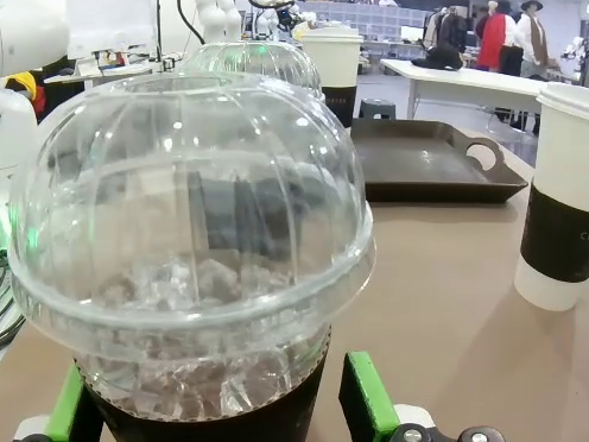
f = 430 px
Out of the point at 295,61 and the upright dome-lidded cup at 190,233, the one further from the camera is the point at 295,61.
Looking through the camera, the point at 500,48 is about 465.3 cm away.
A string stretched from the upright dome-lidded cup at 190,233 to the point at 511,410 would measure 22.8 cm.
